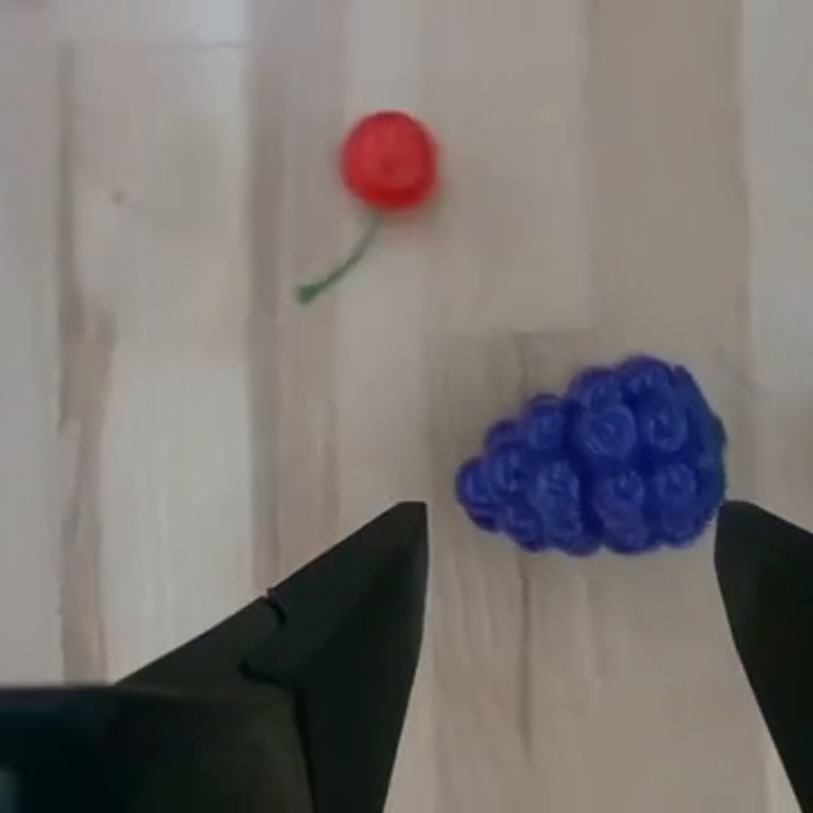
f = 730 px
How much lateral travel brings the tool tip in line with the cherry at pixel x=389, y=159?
1.6 inches to the left.
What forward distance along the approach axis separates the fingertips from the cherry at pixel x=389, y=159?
About 3.8 inches.
